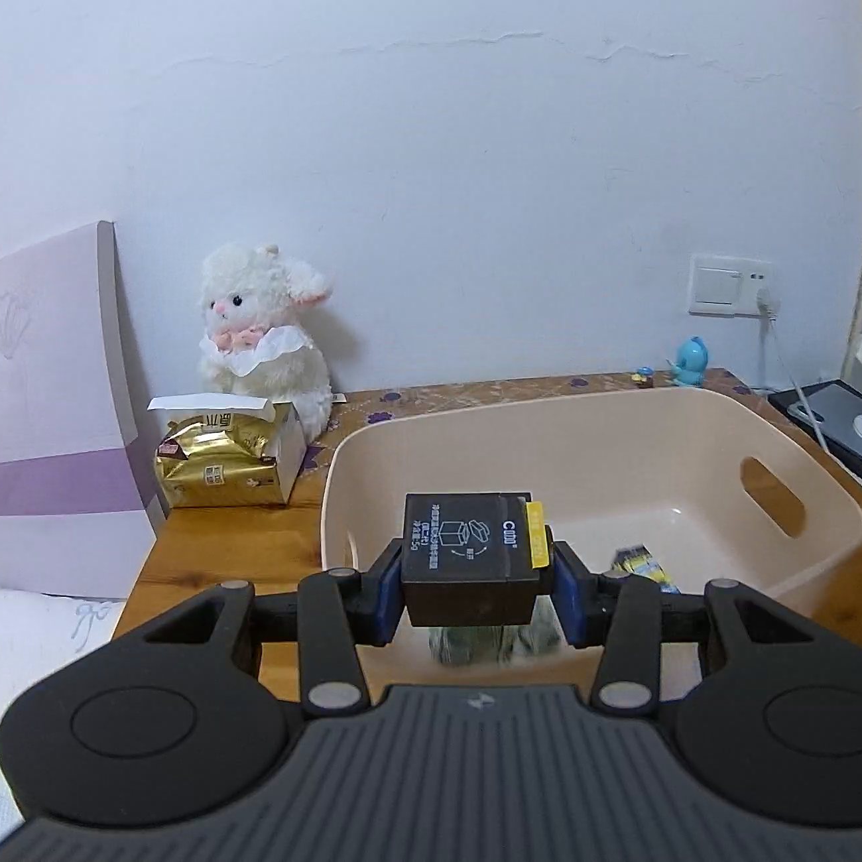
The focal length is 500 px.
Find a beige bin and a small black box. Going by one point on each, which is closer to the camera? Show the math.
Beige bin: pixel (654, 468), depth ≈ 39.8 cm
Small black box: pixel (467, 555), depth ≈ 13.1 cm
Compare the depths: 13.1 < 39.8
Closer to the camera: small black box
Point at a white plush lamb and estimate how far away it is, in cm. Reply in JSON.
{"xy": [256, 348], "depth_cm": 47.3}
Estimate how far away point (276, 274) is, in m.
0.48
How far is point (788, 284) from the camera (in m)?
0.67
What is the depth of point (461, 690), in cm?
6.2
